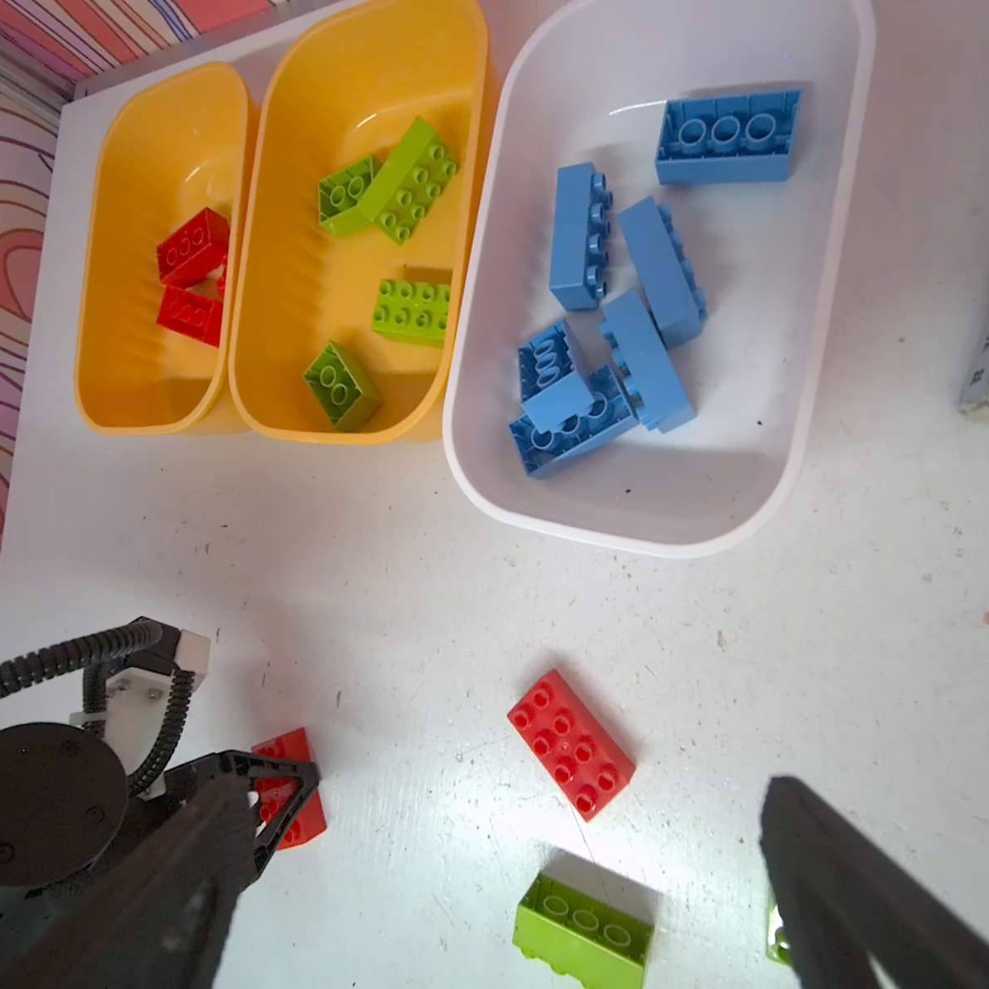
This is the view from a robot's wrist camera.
Is the small lime green brick located at column 340, row 382 left of the claw? Yes or no?
Yes.
If the gripper travels 0.08 m the way it's pointing, do its fingertips pass the point level with the red lego located at column 570, row 743? Yes or no?
No.
From the camera's view, does the small lime green brick located at column 340, row 382 sit to the right or to the left of the red lego located at column 570, row 743?
left
Considering only the image's vertical axis, to reach the small lime green brick located at column 340, row 382, which way does the red lego located at column 570, row 743 need to move?
up
